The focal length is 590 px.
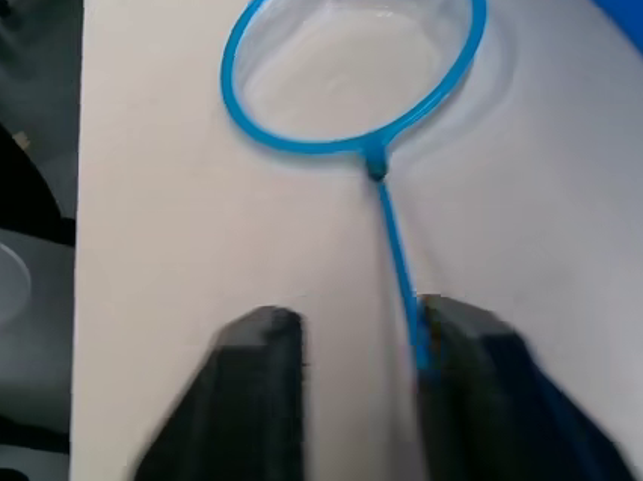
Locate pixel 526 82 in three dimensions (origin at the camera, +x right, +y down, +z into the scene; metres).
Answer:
(0.047, -0.036, 0.138)

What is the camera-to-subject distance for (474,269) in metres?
0.117

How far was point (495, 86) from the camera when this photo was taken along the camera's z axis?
5.50 inches

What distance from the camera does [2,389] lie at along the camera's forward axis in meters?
0.268

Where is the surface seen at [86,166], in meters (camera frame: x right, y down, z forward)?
(-0.067, -0.021, 0.169)

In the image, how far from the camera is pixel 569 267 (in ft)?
0.365

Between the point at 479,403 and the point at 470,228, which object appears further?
the point at 470,228

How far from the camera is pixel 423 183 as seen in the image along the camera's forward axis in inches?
5.22

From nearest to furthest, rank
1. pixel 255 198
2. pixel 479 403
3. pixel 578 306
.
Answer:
pixel 479 403 → pixel 578 306 → pixel 255 198

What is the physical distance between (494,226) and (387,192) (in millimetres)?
25

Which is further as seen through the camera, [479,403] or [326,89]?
[326,89]

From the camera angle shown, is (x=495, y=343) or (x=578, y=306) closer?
(x=495, y=343)

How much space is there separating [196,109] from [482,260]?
94 millimetres

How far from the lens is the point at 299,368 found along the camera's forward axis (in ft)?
0.257

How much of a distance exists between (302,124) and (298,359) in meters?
0.089

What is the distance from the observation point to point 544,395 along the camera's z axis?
66 mm

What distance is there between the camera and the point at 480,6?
0.468ft

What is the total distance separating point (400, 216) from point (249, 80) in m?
0.067

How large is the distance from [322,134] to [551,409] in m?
0.100

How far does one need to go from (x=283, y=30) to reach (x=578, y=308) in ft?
0.376

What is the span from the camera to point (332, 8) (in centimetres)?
17.4

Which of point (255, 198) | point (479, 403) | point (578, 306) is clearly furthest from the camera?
point (255, 198)

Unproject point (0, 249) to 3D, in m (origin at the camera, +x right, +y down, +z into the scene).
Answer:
(-0.159, 0.005, 0.292)
